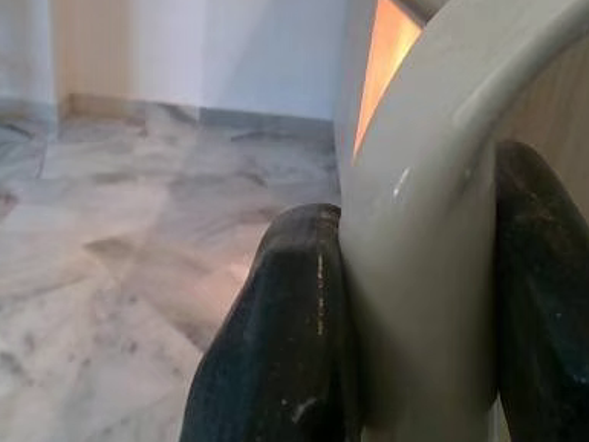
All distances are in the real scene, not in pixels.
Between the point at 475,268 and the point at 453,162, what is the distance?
0.043ft

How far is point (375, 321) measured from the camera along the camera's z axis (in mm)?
72

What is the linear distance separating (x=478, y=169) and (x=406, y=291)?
0.052 ft

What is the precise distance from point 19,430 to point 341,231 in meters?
1.23

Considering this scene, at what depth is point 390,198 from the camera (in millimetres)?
68

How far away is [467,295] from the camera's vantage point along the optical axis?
0.07 meters

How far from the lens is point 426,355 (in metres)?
0.07

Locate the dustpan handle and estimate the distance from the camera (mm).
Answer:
(462, 126), 65 mm

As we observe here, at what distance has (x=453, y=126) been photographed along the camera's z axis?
6.5 centimetres

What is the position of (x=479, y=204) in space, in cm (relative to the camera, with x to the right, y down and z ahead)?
(2.0, -0.2, 6.6)

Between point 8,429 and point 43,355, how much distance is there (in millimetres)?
195

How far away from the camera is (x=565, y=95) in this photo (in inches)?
23.29

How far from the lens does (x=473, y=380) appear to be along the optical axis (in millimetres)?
76

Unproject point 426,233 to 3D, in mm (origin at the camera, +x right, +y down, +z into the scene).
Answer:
(14, 1, 66)

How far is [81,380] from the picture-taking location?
1257 millimetres
